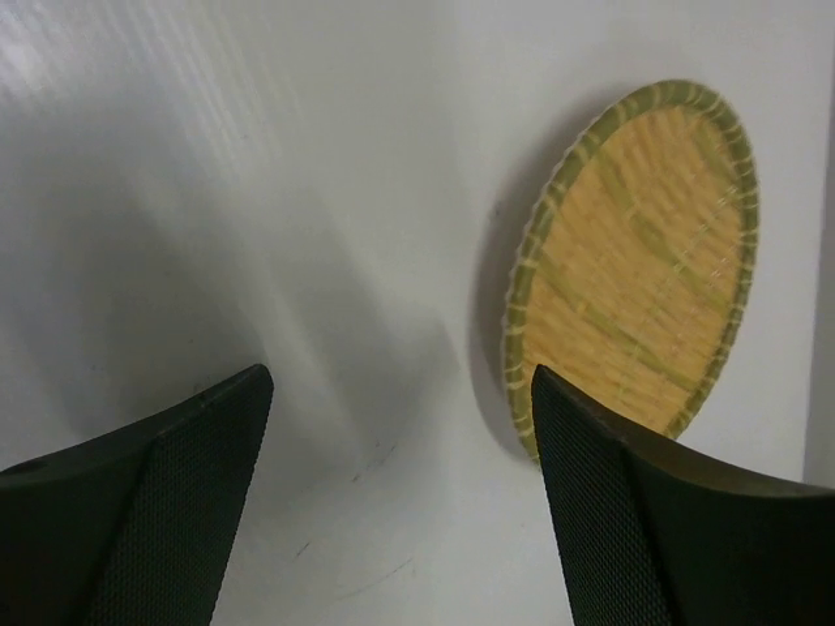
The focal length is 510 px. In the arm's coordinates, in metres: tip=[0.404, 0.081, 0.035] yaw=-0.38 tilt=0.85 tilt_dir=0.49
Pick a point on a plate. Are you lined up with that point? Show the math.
Plate: at (633, 268)
Spot straight below the gripper: (355, 352)
Gap right in the image: about 0.133 m
Gap up in the image: about 0.019 m
Image right, in the arm's axes = (cos(yaw), sin(yaw)) = (cos(-0.38), sin(-0.38)) = (0.929, -0.371)
Image up, in the arm's axes = (-sin(yaw), cos(yaw)) = (0.371, 0.929)
Move = gap right * image right + gap up * image up = 0.133 * (0.929, -0.371) + 0.019 * (0.371, 0.929) = (0.131, -0.032) m
Goal = tip + move = (0.404, 0.081) + (0.131, -0.032) = (0.535, 0.049) m
Length of the move = sqrt(0.131^2 + (-0.032)^2) = 0.135 m
Lined up (within 0.02 m)? 0.135 >= 0.02, so no
